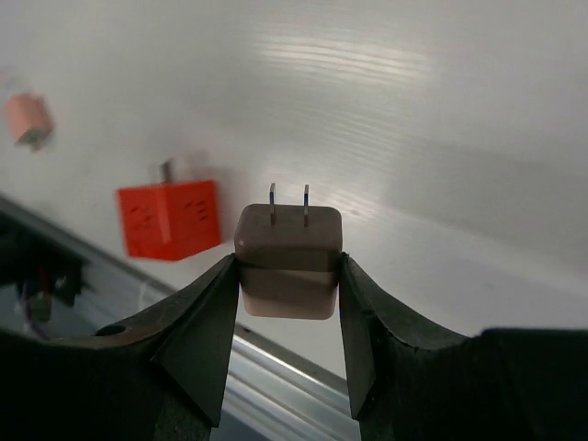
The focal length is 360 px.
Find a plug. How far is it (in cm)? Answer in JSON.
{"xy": [288, 245], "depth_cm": 13.2}
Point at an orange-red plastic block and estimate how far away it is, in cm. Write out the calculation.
Position in the image: (170, 220)
Endpoints: (123, 227), (217, 216)
Size in pixels = sqrt((217 - 123)^2 + (227 - 216)^2) = 95 px
Real size ≈ 7.5 cm
Depth = focal length * real size / size in pixels = 360 * 7.5 / 95 = 28.4 cm
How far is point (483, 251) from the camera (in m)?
0.224
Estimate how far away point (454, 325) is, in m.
0.242
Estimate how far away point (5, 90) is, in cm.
43.1
